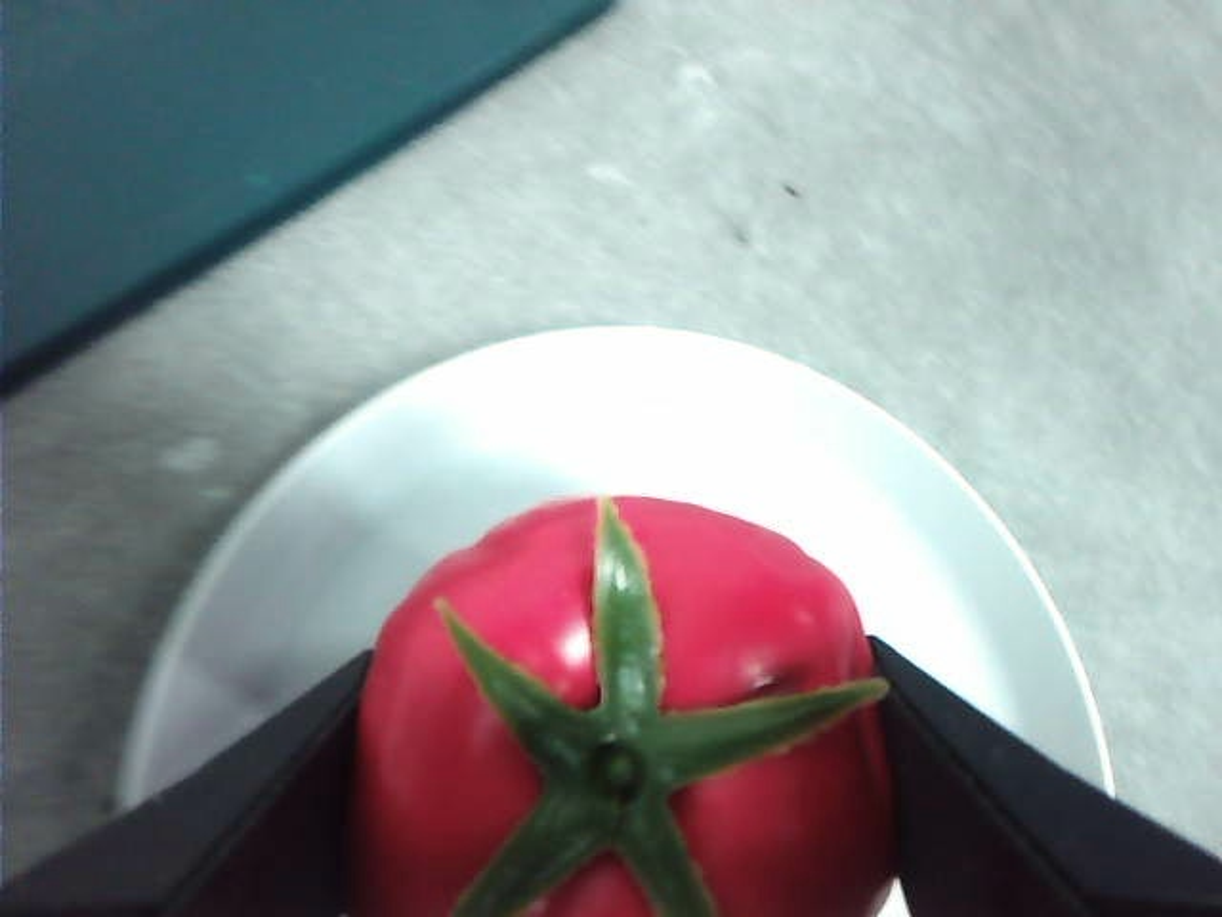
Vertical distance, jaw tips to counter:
2.5 inches
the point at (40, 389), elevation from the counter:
0.0 inches
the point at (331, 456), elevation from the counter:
0.6 inches
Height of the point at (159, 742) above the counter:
0.6 inches
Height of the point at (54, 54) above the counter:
0.0 inches
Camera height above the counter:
7.3 inches
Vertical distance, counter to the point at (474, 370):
0.7 inches
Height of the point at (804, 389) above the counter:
0.7 inches
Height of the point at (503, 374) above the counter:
0.6 inches
